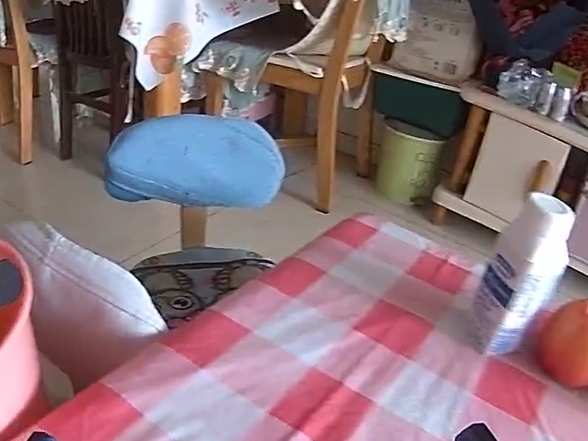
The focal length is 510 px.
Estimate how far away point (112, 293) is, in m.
0.407
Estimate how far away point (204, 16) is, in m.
1.211
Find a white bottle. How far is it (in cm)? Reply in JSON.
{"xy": [522, 278], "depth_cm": 34.7}
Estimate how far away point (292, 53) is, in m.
1.306
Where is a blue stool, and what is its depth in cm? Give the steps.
Location: (192, 161)
Endpoints: (133, 124), (252, 207)
Apparent size = √((252 − 133)² + (207 − 124)²) = 145 px
Actual size ≈ 21.9 cm
Depth = focal length × actual size ÷ apparent size = 510 × 21.9 ÷ 145 = 77.0 cm
